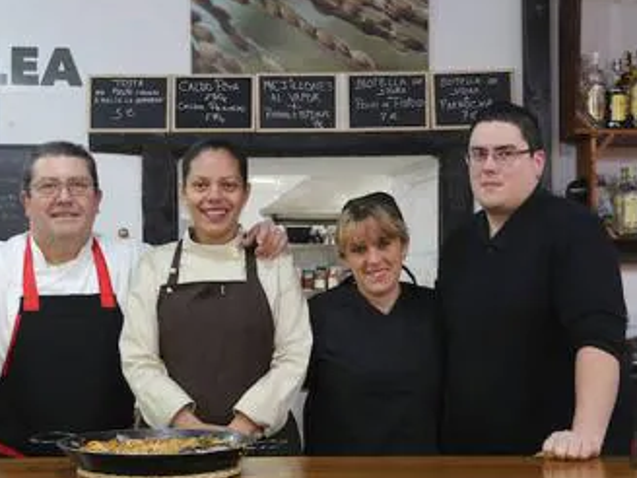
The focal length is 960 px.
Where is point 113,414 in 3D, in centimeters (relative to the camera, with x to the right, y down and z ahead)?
(-56, 48, 260)

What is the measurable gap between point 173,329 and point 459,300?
74 cm

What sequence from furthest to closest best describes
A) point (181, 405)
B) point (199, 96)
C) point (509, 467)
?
point (199, 96) → point (181, 405) → point (509, 467)

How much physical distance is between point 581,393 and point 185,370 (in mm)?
986

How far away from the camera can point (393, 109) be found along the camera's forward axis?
4.12 meters

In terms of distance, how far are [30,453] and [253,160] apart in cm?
218

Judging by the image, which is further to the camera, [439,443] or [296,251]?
[296,251]

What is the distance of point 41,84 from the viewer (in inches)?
164

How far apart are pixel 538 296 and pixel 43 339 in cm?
130

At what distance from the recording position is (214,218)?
245 centimetres

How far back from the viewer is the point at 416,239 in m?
4.50

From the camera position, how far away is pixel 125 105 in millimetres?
4130

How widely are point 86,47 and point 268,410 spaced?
2380mm

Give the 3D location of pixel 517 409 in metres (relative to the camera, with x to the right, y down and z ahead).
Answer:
(0.50, 0.43, 2.40)

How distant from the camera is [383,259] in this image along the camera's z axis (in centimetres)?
249

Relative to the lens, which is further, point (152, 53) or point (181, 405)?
point (152, 53)

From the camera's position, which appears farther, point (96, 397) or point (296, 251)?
point (296, 251)

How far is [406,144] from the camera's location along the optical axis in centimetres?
414

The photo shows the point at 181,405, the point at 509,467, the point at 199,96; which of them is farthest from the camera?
the point at 199,96

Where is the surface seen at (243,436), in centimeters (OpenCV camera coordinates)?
(-15, 39, 186)

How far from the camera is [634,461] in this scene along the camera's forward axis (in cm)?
193

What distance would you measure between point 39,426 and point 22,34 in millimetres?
2198

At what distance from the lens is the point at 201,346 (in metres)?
2.46
